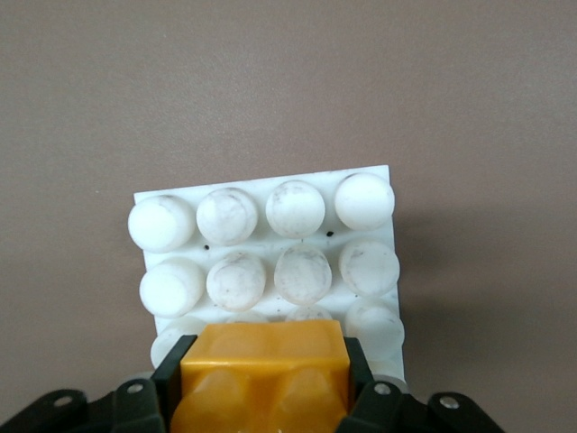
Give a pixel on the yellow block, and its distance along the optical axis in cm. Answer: (x=265, y=374), 12.1 cm
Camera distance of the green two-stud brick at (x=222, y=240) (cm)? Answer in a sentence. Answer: I can't answer that: there isn't a green two-stud brick in the photo.
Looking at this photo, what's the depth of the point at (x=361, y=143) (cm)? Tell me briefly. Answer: 17.2 cm, roughly.
